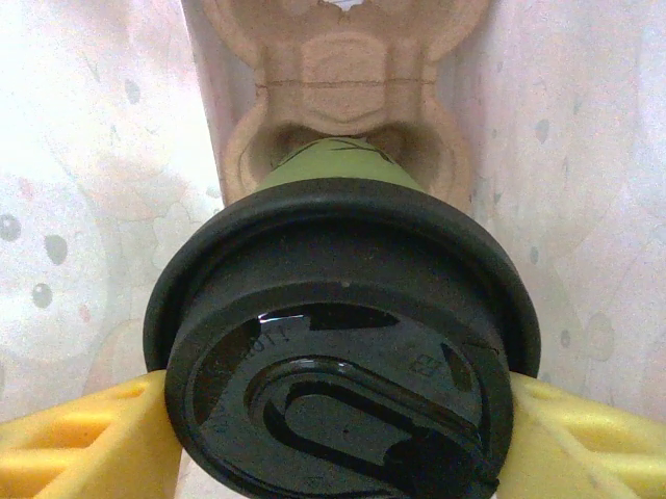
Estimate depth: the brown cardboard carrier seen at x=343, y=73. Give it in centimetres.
Around 16.4 centimetres.
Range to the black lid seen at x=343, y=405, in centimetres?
Around 7.5 centimetres.
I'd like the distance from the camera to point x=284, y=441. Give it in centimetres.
Around 8.2 centimetres.
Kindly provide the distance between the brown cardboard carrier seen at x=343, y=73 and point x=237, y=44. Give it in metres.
Around 0.042 metres.
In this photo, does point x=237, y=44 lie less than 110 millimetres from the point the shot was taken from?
No.
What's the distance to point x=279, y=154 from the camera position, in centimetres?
Around 18.7 centimetres.
